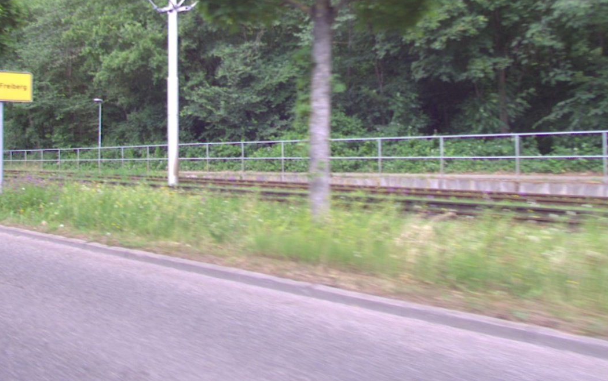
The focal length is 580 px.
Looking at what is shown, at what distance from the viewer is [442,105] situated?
2674 cm

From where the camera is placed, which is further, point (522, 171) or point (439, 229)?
point (522, 171)

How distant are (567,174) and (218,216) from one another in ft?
41.4

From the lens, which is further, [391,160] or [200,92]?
[200,92]

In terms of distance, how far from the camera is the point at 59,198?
11575 millimetres

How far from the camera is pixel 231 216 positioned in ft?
26.3

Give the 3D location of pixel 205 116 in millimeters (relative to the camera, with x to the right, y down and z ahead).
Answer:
(-4747, -3430, 27270)

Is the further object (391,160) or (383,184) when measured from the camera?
(391,160)

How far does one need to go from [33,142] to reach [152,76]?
15.6 metres

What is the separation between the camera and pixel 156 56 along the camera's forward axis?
86.2ft

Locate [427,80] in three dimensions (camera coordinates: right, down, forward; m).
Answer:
(4.16, -3.63, 19.59)

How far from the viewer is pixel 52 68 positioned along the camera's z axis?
37266 millimetres

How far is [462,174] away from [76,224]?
45.4 feet

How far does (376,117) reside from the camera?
2510 cm

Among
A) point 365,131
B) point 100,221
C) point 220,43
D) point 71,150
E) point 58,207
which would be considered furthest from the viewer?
point 71,150

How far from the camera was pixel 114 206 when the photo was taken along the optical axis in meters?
9.52

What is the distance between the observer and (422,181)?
56.3 feet

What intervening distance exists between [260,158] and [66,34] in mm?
17786

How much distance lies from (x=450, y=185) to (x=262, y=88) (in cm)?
1291

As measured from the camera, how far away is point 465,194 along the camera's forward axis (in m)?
16.1

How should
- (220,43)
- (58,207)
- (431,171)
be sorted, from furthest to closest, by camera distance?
1. (220,43)
2. (431,171)
3. (58,207)

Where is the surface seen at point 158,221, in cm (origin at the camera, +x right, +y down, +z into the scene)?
(-213, 44, 840)

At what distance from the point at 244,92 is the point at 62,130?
20.8 meters
